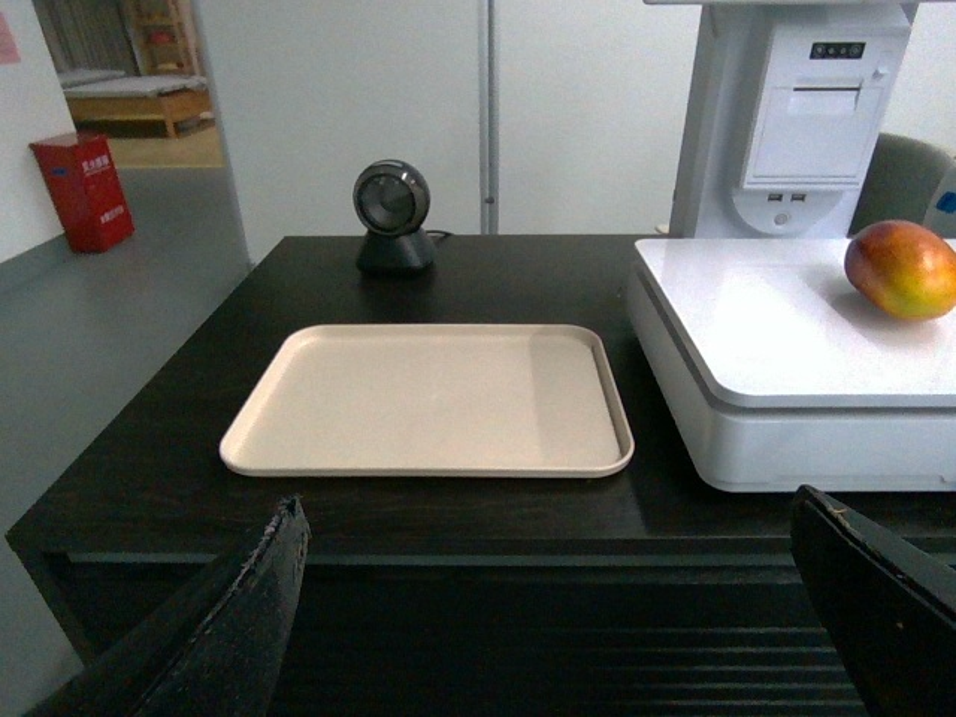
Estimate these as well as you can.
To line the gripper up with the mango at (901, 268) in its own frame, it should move 0.27 meters to the right and 0.08 meters down.
